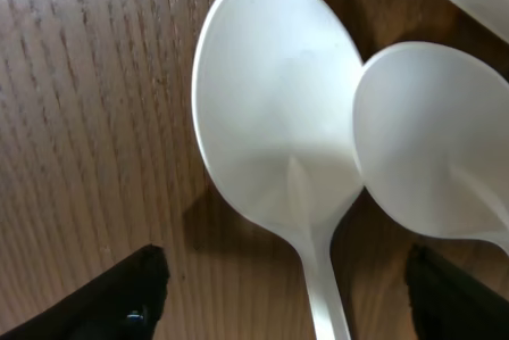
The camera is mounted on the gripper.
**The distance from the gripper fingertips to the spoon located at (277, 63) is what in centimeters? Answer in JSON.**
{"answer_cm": 5.2}

